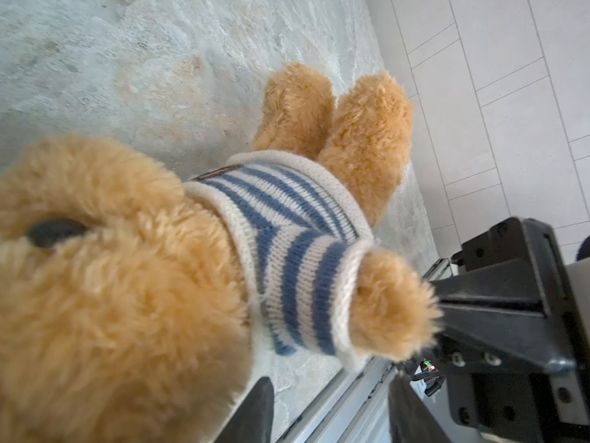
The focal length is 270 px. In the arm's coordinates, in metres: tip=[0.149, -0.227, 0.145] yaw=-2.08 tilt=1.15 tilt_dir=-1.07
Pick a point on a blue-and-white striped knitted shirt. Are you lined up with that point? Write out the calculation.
Blue-and-white striped knitted shirt: at (293, 217)
Spot straight below the gripper: (156, 379)
Offset right in the picture ≈ -0.005 m (as if seen from straight overhead; perspective puts the point's pixel right of the landing spot)
Offset up in the picture ≈ 0.065 m
Picture right, in the arm's axes = (cos(yaw), sin(yaw)) = (cos(-2.08), sin(-2.08)) = (-0.487, -0.873)
Picture up, in the arm's axes = (-sin(yaw), cos(yaw)) = (0.873, -0.487)
Move = offset right × picture right + offset up × picture up = -0.005 × (-0.487, -0.873) + 0.065 × (0.873, -0.487) = (0.059, -0.027) m
Goal = tip + move = (0.149, -0.227) + (0.059, -0.027) = (0.208, -0.254) m
Distance to move = √(0.059² + (-0.027)²) = 0.065 m
Lined up (within 0.02 m)? 0.065 ≥ 0.02, so no
